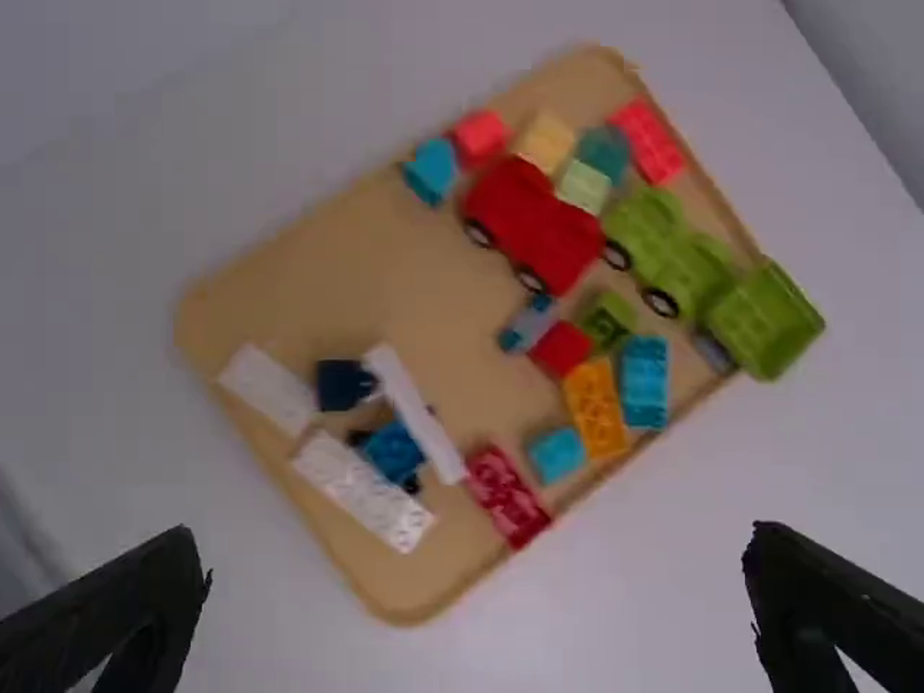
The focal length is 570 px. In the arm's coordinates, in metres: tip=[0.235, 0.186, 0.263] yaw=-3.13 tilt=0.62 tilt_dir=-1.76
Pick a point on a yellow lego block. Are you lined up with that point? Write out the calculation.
Yellow lego block: at (592, 397)
Where the gripper would land if lowered vertically: (418, 471)
Error right in the image: about 0.119 m
Error up in the image: about 0.047 m
Image right, in the arm's axes = (cos(yaw), sin(yaw)) = (cos(-3.13), sin(-3.13)) = (-1.000, -0.012)
Image up, in the arm's axes = (-sin(yaw), cos(yaw)) = (0.012, -1.000)
Move = error right * image right + error up * image up = 0.119 * (-1.000, -0.012) + 0.047 * (0.012, -1.000) = (-0.118, -0.048) m
New position = tip + move = (0.235, 0.186) + (-0.118, -0.048) = (0.117, 0.138) m
Distance to move = sqrt((-0.118)^2 + (-0.048)^2) = 0.127 m
Lined up (within 0.02 m)? 0.127 >= 0.02, so no
